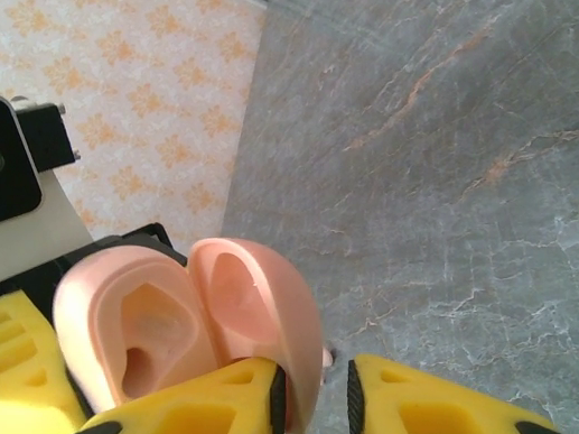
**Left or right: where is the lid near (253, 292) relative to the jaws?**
Left for the lid near (253, 292).

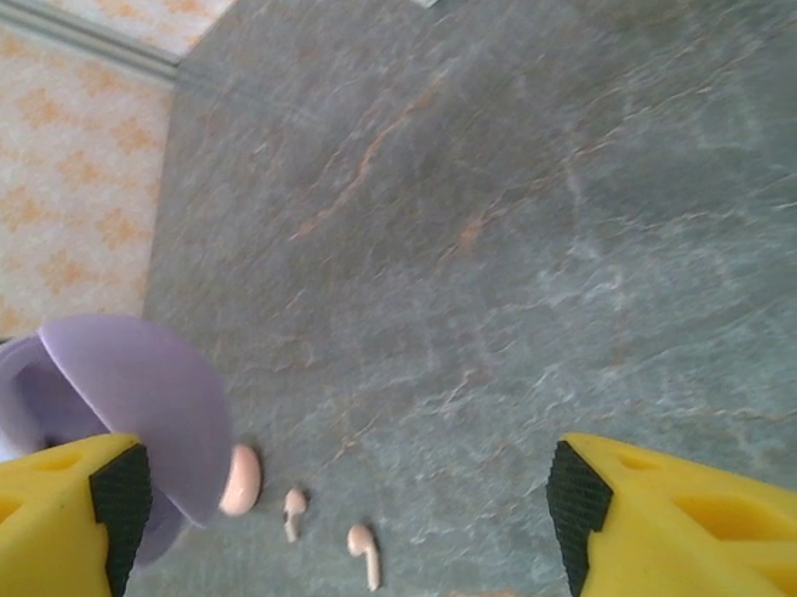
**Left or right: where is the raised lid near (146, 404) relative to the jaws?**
Left for the raised lid near (146, 404).

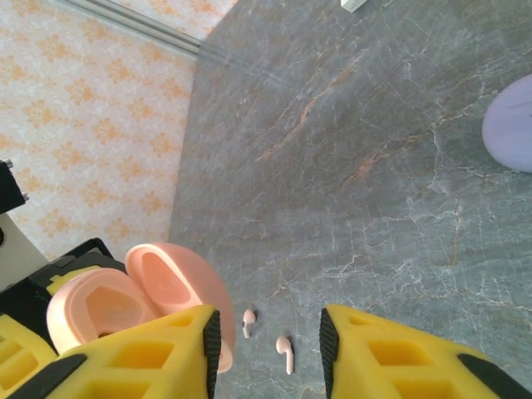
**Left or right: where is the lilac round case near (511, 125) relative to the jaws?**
Right for the lilac round case near (511, 125).

